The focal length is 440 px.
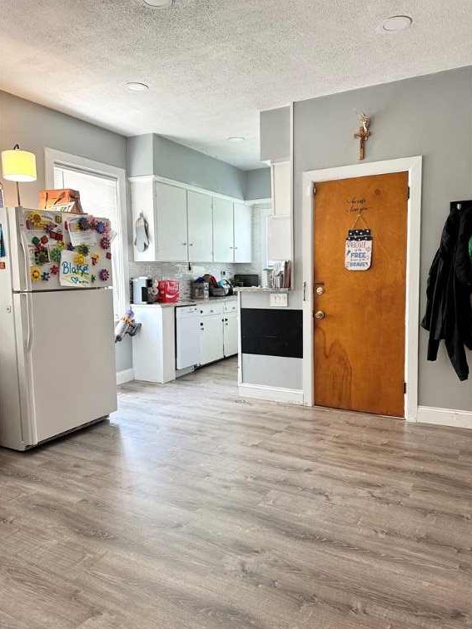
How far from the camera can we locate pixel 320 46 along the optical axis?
2967 mm

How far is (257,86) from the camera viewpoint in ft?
11.8

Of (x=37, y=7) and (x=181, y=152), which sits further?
(x=181, y=152)

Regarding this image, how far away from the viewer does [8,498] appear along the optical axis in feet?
8.21

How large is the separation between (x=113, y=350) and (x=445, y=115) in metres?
3.27

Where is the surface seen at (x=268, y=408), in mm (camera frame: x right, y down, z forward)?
(298, 867, 4040)

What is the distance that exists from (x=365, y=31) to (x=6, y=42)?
232 cm

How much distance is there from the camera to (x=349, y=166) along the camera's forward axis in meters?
3.73

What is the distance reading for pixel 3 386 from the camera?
321cm

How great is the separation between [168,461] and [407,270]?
2.37 m

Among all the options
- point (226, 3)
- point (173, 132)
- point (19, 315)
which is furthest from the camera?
point (173, 132)

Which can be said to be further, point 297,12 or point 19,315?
point 19,315

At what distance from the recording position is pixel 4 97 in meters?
3.68

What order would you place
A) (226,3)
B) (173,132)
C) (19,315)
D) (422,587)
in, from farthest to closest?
(173,132) > (19,315) > (226,3) > (422,587)

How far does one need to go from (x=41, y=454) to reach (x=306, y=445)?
1.90 m

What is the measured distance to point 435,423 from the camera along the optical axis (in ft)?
11.7

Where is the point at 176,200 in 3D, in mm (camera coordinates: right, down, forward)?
(-717, -1379, 5338)

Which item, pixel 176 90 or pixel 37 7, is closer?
pixel 37 7

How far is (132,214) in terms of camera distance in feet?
16.8

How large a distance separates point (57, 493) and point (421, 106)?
377 cm

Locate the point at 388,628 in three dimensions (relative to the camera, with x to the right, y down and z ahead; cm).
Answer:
(54, 111, 156)

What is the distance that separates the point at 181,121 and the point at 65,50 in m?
1.62

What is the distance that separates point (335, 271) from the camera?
12.8ft
